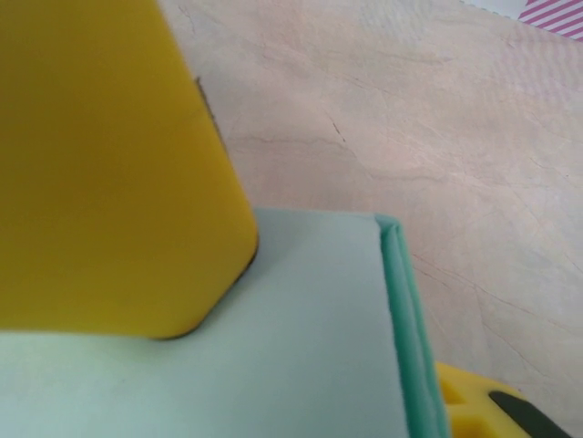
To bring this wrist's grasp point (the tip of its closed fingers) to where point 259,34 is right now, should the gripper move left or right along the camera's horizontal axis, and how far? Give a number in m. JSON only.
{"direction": "left", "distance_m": 0.024}

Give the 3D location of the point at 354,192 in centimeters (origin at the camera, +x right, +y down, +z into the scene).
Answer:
(3.5, -1.4, 18.8)

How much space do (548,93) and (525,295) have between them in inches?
7.33

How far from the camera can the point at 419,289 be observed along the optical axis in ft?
0.51

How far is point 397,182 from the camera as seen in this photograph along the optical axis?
0.641 ft

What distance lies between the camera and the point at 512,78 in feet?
0.90

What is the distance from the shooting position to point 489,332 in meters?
0.15

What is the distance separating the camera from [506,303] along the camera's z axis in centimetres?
15.6

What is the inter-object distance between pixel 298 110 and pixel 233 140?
0.05 m

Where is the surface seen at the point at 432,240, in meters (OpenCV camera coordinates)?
(0.070, 0.010, 0.174)

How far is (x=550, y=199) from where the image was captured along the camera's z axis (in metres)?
0.20

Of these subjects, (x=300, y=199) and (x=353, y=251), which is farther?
(x=300, y=199)

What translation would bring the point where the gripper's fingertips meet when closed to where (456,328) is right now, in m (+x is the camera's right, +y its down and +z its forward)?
(0.069, 0.010, 0.054)

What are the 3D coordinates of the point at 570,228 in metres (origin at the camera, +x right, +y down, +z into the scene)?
(0.148, 0.004, 0.185)

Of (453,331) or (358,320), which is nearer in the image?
(358,320)

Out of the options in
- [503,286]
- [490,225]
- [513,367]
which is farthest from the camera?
[490,225]

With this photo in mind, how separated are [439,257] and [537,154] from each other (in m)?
0.11

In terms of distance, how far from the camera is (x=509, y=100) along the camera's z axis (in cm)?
25.4

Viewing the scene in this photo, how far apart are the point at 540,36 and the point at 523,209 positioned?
0.23 metres

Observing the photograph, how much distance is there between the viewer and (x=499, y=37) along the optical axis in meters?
0.31

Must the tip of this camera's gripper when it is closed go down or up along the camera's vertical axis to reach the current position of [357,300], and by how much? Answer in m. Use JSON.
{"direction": "up", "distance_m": 0.021}

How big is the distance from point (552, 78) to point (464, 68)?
7.0 cm

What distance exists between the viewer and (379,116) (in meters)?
0.23

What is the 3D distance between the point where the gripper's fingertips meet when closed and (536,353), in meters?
0.11

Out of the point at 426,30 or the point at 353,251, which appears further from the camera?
the point at 426,30

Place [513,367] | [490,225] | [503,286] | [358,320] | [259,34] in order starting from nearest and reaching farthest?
[358,320] < [513,367] < [503,286] < [490,225] < [259,34]

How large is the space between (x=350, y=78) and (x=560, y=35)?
227 millimetres
